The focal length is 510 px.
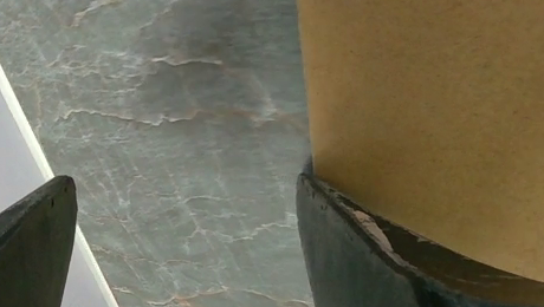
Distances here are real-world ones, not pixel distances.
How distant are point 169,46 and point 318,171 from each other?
2.21 inches

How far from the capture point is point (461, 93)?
4.13 inches

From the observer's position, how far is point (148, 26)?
0.146m

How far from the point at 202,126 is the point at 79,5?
0.183ft

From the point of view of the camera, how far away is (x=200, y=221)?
0.189 m

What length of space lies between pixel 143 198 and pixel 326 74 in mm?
106

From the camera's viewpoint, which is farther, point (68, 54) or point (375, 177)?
point (68, 54)

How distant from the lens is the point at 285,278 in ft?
0.604

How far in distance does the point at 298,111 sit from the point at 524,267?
0.062 metres

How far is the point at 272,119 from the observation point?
14.5 cm

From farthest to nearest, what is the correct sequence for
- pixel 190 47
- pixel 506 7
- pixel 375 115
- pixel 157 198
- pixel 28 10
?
pixel 157 198 → pixel 28 10 → pixel 190 47 → pixel 375 115 → pixel 506 7

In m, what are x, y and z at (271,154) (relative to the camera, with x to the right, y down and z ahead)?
(-0.001, 0.000, 0.153)

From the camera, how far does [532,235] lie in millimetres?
116

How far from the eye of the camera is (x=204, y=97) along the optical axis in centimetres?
15.2

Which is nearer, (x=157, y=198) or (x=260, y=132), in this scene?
(x=260, y=132)

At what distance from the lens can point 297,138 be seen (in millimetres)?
145

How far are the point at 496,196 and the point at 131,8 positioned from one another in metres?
0.106

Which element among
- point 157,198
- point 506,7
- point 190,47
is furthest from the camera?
point 157,198

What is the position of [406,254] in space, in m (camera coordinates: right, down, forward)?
(0.022, 0.017, 0.093)

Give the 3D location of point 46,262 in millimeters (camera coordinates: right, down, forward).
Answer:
(-51, 25, 112)

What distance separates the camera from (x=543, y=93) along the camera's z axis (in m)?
0.097

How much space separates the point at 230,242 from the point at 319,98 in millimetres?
79

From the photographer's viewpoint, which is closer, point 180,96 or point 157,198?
point 180,96
